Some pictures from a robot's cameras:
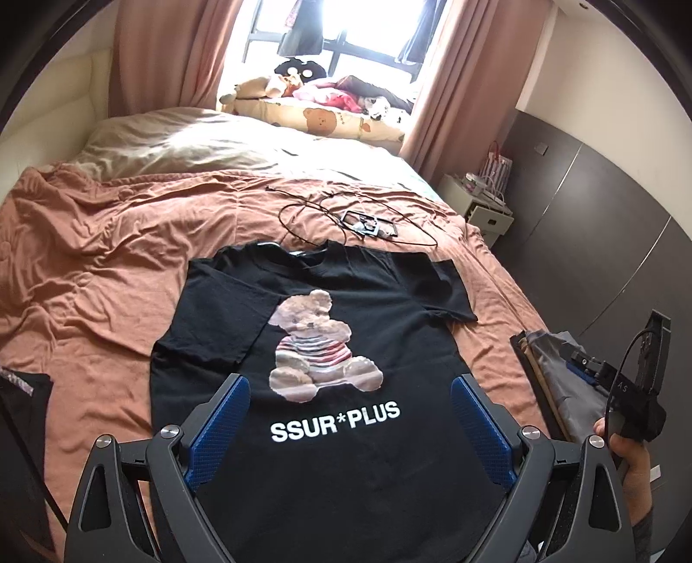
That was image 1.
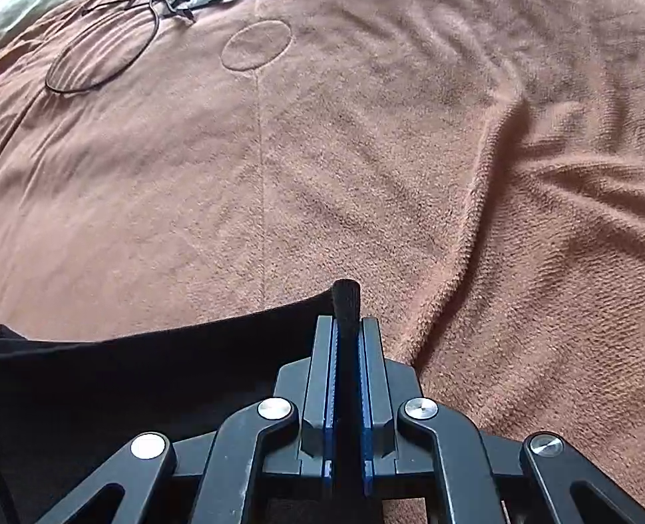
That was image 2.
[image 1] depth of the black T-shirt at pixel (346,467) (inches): 12.3
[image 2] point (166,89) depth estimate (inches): 10.6
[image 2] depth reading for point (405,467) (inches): 2.8
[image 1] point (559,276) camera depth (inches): 48.1
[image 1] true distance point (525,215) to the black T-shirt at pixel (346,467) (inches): 71.0
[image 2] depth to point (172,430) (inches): 6.0
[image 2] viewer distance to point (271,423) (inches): 3.1
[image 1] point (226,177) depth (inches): 28.7
